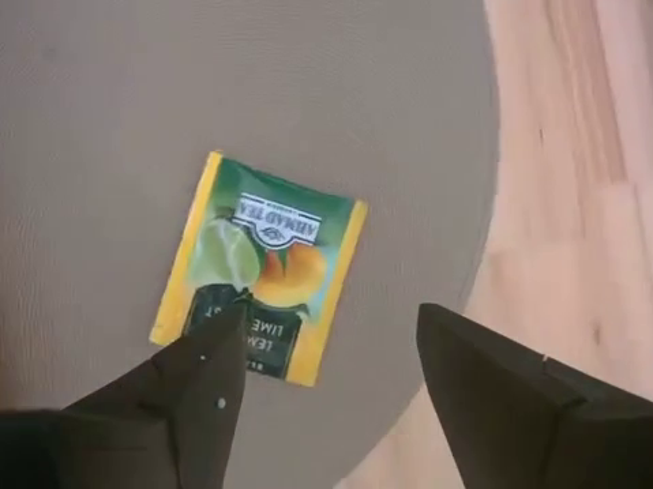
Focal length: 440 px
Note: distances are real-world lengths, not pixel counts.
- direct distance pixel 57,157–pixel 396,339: 6 in.
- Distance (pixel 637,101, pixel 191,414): 9 in.
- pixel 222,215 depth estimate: 7 in.
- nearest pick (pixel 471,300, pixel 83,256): Pixel 83,256.
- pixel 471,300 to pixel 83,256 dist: 6 in.
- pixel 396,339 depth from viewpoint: 7 in.
